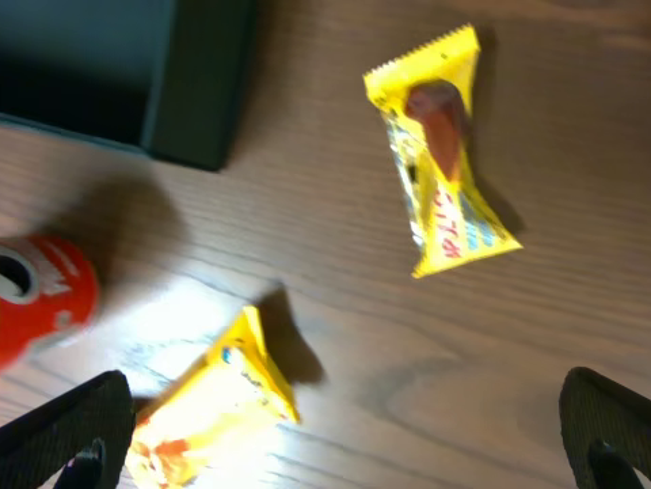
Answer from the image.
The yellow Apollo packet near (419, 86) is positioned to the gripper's right.
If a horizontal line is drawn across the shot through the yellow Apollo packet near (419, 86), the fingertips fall below it.
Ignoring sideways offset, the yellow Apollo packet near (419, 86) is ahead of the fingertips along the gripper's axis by 15 centimetres.
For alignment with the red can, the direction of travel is left.
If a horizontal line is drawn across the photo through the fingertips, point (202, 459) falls below it.
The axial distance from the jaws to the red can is 9 centimetres.
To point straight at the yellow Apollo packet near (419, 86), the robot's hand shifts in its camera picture up.
